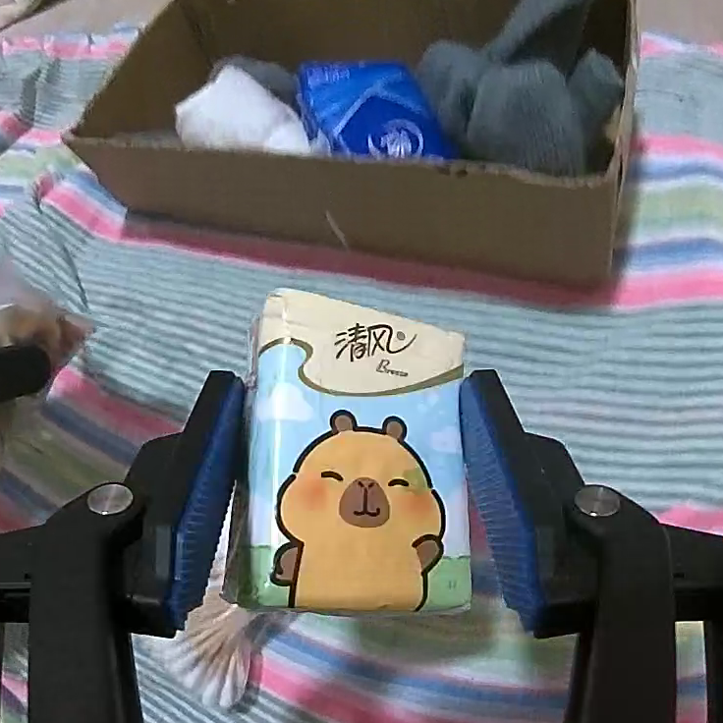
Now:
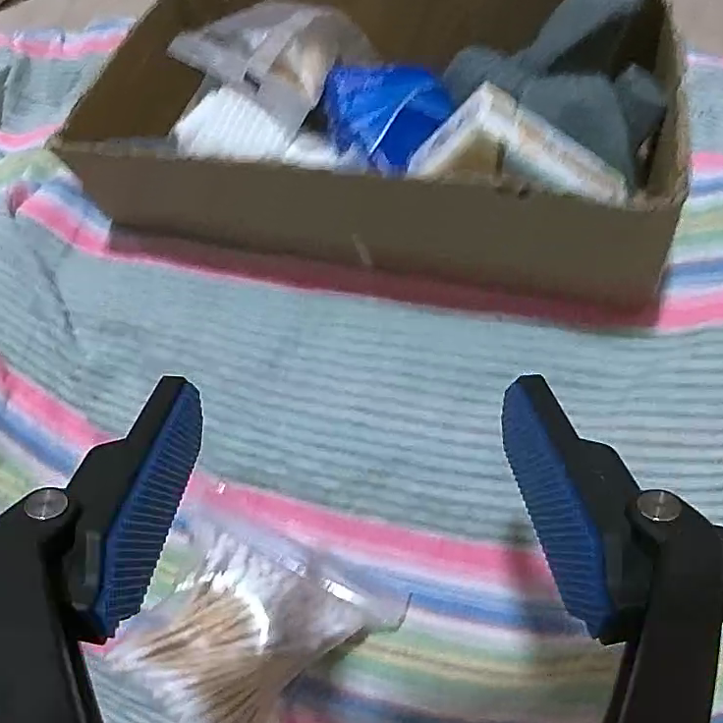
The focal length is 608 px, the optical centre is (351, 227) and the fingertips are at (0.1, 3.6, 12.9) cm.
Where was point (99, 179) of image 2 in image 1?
[111, 170]
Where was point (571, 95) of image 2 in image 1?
[520, 80]
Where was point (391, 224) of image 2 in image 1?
[361, 206]
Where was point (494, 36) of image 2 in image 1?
[466, 30]
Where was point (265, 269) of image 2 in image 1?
[256, 250]
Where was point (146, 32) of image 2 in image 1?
[156, 36]
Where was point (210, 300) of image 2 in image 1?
[206, 279]
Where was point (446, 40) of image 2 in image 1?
[421, 35]
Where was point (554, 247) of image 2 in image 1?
[502, 225]
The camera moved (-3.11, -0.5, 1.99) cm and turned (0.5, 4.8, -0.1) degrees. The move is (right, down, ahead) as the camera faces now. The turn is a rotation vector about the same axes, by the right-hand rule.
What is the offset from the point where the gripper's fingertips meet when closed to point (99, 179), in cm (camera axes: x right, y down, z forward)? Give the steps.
Same point in image 1: (111, 170)
Lens distortion: noticeable, but triangulation still works here
With the camera's turn undone = (111, 170) rotated by (-0.5, -4.8, 0.1) degrees = (50, 173)
Parallax in x = 50 - 99 = -49 px
Pixels from centre = 50 - 351 = -301 px
Depth = (focal length * move right - pixels from centre * move ahead) / parallax = (608 * (-3.11) - (-301) * 1.99) / (-49) = (-1890.88 - (-598.99)) / (-49) = -1291.89 / (-49) = 26.4 cm
Right of the camera ~ -11.6 cm
Down from the camera ~ -2.2 cm
From the fingertips = (right, down, depth) - fingertips = (-11.6, -2.2, 26.4) - (0.1, 3.6, 12.9) = (-11.7, -5.8, 13.5) cm
Between the fingers? no
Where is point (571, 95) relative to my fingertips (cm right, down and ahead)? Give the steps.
Same point in image 1: (520, 80)
Lens distortion: noticeable, but triangulation still works here
With the camera's turn undone = (520, 80) rotated by (-0.5, -4.8, 0.1) degrees = (466, 89)
Parallax in x = 466 - 571 = -105 px
Pixels from centre = 466 - 351 = 115 px
Depth = (focal length * move right - pixels from centre * move ahead) / parallax = (608 * (-3.11) - 115 * 1.99) / (-105) = (-1890.88 - 228.85) / (-105) = -2119.73 / (-105) = 20.2 cm
Right of the camera ~ 7.8 cm
Down from the camera ~ -4.7 cm
From the fingertips = (right, down, depth) - fingertips = (7.8, -4.7, 20.2) - (0.1, 3.6, 12.9) = (7.7, -8.3, 7.3) cm
Between the fingers? no
